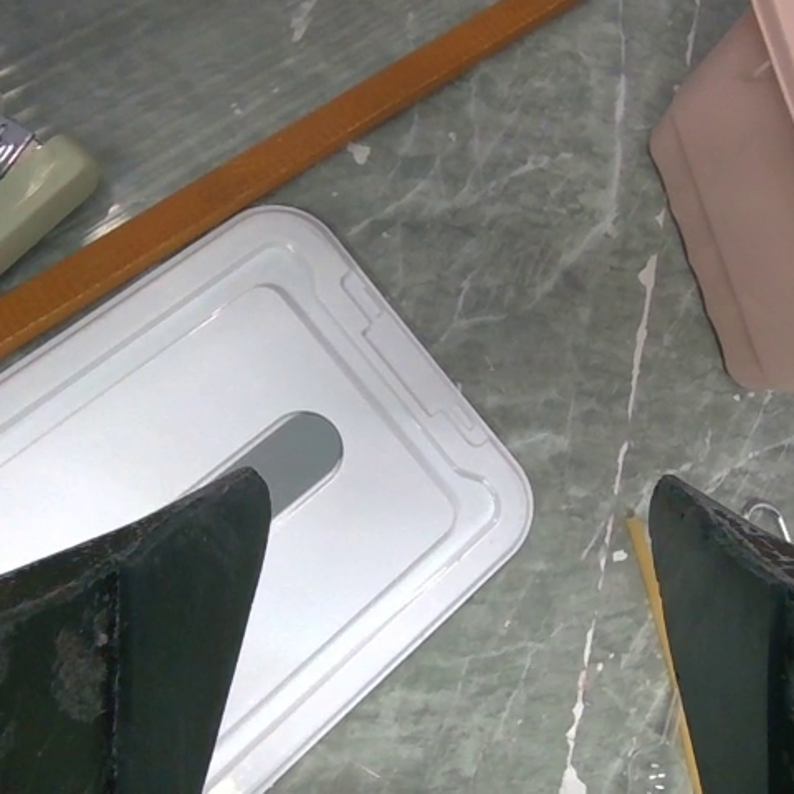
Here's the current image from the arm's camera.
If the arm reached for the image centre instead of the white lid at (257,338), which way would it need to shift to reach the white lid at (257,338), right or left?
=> left
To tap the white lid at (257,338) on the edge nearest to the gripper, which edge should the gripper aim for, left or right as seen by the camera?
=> right
